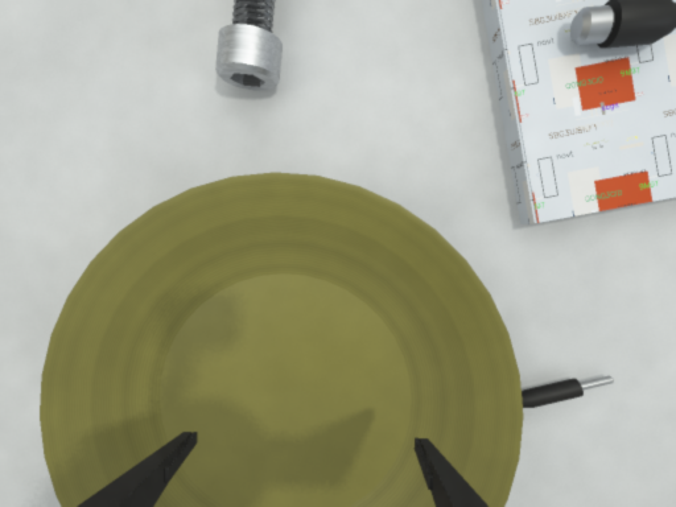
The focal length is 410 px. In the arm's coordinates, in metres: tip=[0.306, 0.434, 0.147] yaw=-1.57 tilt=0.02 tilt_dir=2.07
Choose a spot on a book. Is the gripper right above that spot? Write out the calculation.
Book: pixel (581, 112)
Where the gripper would land: (316, 387)
Gap right in the image ~ 0.126 m
Gap up in the image ~ 0.143 m
Image right, in the arm's axes = (cos(yaw), sin(yaw)) = (cos(-1.57), sin(-1.57)) = (0.001, -1.000)
Image up, in the arm's axes = (-sin(yaw), cos(yaw)) = (1.000, 0.001)
Move = gap right * image right + gap up * image up = 0.126 * (0.001, -1.000) + 0.143 * (1.000, 0.001) = (0.143, -0.126) m
New position = tip + move = (0.306, 0.434) + (0.143, -0.126) = (0.449, 0.308) m
Length of the move = sqrt(0.143**2 + (-0.126)**2) = 0.191 m
Lined up (within 0.02 m)? 0.191 >= 0.02, so no
